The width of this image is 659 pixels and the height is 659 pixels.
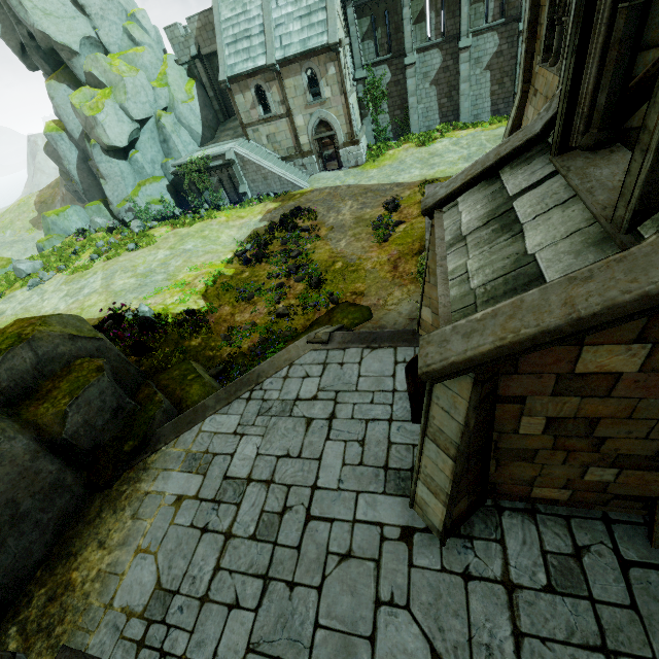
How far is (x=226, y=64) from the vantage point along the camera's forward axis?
23.0 m

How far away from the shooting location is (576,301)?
9.48ft

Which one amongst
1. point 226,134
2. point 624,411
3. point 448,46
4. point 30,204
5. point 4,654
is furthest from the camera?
point 30,204

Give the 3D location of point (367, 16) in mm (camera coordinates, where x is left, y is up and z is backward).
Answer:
(-2645, 21992, -23188)

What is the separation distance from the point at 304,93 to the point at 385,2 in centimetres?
806

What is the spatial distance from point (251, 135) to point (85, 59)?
40.4 feet

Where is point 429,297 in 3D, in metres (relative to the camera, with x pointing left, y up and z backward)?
(-2.49, 0.80, -8.16)

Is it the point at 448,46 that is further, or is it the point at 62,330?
the point at 448,46

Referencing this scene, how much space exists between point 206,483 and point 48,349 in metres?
5.74

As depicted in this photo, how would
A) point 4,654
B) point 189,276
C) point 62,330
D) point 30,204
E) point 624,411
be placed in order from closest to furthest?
point 624,411 → point 4,654 → point 62,330 → point 189,276 → point 30,204

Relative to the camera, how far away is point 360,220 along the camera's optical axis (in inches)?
730

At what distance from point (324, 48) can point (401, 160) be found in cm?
840

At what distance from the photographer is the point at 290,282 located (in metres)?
15.6

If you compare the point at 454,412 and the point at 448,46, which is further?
the point at 448,46

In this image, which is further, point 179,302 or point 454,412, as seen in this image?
point 179,302

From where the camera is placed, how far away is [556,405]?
394 cm

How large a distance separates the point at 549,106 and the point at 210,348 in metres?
12.4

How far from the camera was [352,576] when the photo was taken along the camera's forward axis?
5754 mm

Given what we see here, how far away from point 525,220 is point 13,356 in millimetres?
11440

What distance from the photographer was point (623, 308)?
104 inches

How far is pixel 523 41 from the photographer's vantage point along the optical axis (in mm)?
11492

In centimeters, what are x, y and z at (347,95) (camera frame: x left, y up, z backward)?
(-124, 1612, -2267)

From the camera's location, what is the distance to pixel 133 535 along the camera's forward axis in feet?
24.0
